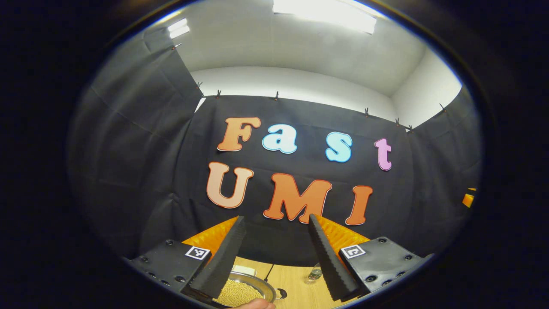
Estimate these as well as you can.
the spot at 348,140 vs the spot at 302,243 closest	The spot at 302,243.
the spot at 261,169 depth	59.4 centimeters.
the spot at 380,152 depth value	56.3 centimeters.
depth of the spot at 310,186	54.7 centimeters.
